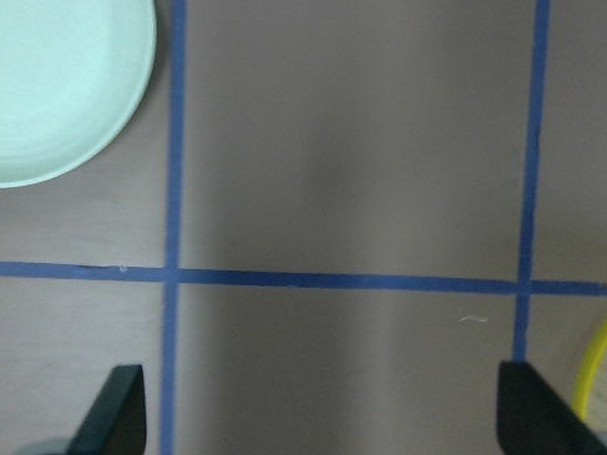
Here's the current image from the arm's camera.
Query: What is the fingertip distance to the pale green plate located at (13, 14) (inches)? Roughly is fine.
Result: 12 in
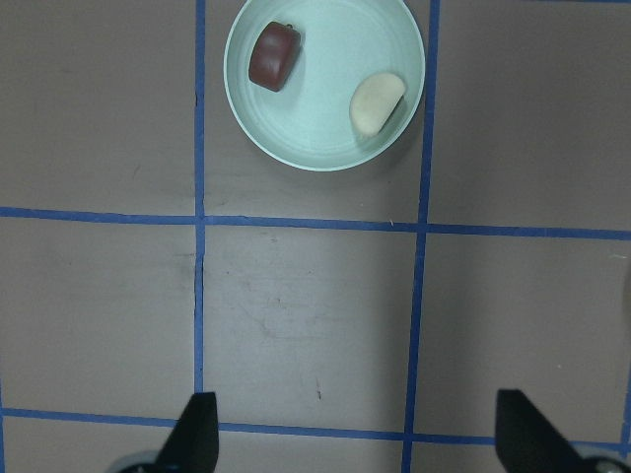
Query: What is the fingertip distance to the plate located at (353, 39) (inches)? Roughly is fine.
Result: 16 in
